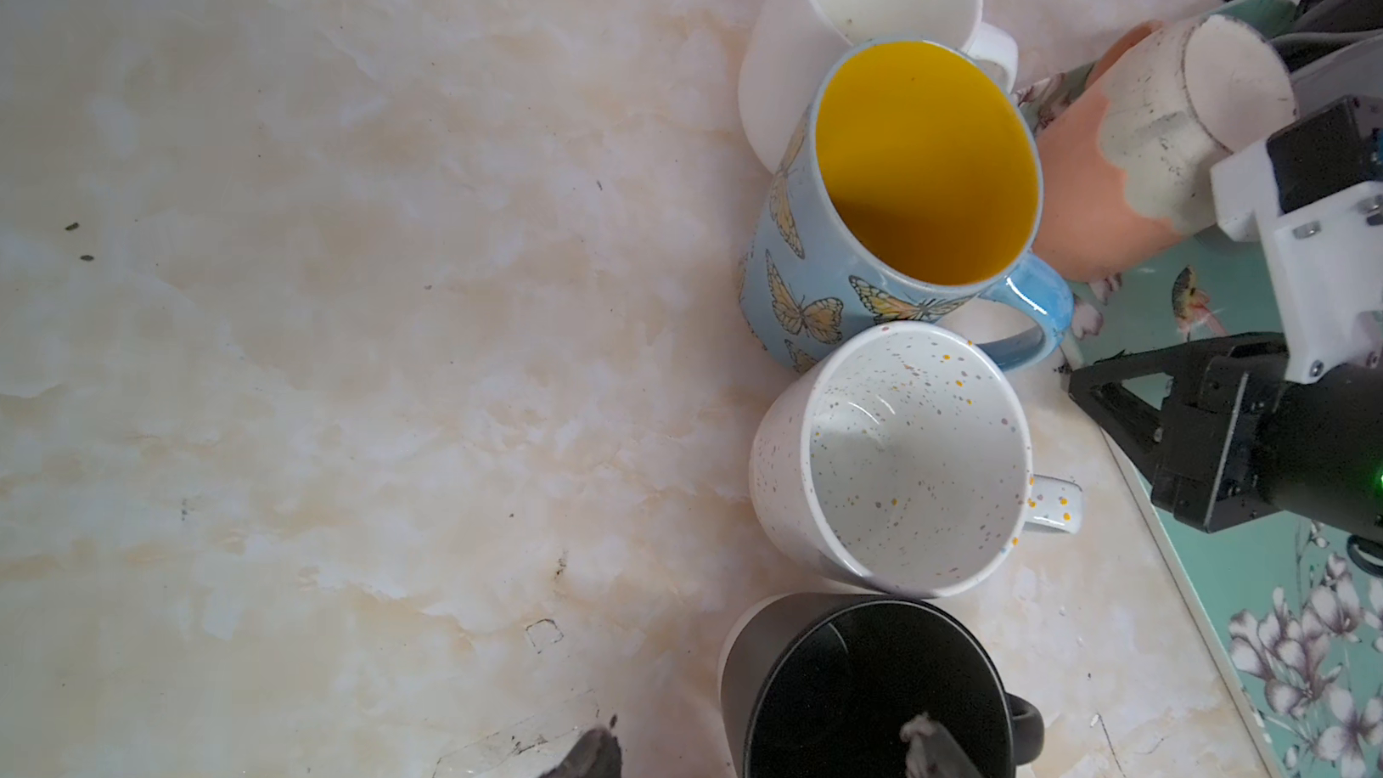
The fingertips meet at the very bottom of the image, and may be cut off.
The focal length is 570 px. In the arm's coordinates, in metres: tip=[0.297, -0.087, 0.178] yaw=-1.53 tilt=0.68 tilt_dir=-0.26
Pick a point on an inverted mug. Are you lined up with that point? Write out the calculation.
Inverted mug: at (1158, 141)
Where the gripper would land, going straight down: (665, 632)
Offset right in the picture ≈ 0.203 m
Offset up in the picture ≈ 0.198 m
Picture right, in the arm's axes = (cos(yaw), sin(yaw)) = (cos(-1.53), sin(-1.53)) = (0.041, -0.999)
Picture up, in the arm's axes = (-sin(yaw), cos(yaw)) = (0.999, 0.041)
Move = offset right * picture right + offset up * picture up = 0.203 * (0.041, -0.999) + 0.198 * (0.999, 0.041) = (0.206, -0.195) m
Target = tip + move = (0.297, -0.087) + (0.206, -0.195) = (0.503, -0.282) m
Length of the move = sqrt(0.206^2 + (-0.195)^2) = 0.284 m
Lined up (within 0.02 m)? 0.284 >= 0.02, so no
